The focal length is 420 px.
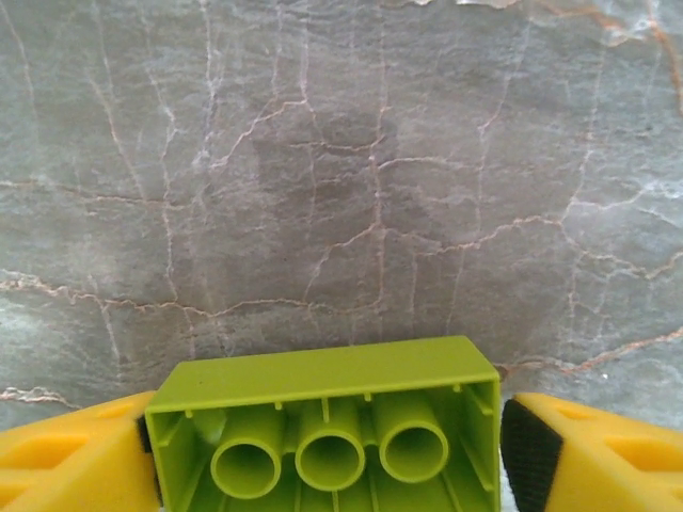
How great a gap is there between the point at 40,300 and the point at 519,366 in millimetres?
111

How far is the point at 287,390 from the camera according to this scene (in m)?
0.076

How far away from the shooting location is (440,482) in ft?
0.284

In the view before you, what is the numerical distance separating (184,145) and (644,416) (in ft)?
0.413

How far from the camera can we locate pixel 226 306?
0.094 m

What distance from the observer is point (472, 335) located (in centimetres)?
9.7

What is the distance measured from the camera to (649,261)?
0.095m

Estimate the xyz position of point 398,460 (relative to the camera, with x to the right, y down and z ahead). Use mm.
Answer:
(12, 40, 82)

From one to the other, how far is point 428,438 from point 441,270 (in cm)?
3.5

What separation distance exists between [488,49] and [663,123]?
0.041 meters

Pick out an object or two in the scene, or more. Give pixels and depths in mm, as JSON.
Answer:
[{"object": "lime green brick", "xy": [320, 427], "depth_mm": 78}]

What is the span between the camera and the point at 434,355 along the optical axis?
0.274 feet

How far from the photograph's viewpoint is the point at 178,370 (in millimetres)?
87

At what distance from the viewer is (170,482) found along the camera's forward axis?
0.259 ft

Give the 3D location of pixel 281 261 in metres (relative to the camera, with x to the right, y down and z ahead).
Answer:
(-0.012, 0.001, 0.093)
